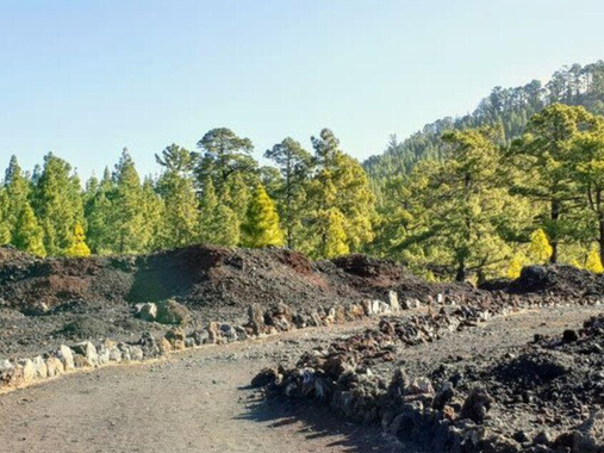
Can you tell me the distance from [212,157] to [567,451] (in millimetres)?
69451

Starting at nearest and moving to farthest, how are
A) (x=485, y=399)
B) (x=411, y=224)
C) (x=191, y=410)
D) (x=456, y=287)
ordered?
(x=485, y=399), (x=191, y=410), (x=456, y=287), (x=411, y=224)

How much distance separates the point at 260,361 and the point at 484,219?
84.4ft

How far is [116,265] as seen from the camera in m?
30.8

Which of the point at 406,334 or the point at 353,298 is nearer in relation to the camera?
the point at 406,334

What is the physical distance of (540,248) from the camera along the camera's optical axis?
45.6m

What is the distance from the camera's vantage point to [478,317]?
25.0 metres

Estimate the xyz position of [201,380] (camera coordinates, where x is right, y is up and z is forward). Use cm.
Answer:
(-224, -345, 1637)

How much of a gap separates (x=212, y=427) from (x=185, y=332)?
36.0ft

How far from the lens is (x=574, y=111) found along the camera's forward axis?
5145 cm

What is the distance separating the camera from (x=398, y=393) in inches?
451

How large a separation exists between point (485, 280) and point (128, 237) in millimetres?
36650

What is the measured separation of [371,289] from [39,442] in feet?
76.8

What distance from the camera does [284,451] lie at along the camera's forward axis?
10.6 meters

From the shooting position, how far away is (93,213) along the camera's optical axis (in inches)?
3021

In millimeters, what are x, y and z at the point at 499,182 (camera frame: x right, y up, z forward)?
(13309, 2918, 49480)

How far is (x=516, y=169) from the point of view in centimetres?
5172

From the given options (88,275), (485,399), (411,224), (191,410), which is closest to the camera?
(485,399)

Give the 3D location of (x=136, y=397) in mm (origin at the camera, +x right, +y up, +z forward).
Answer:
(-3312, -3421, 14633)

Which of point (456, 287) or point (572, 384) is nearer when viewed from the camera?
point (572, 384)

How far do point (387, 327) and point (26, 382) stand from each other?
9.56 meters

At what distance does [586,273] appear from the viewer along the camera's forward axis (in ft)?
125

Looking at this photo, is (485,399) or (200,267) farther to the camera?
(200,267)
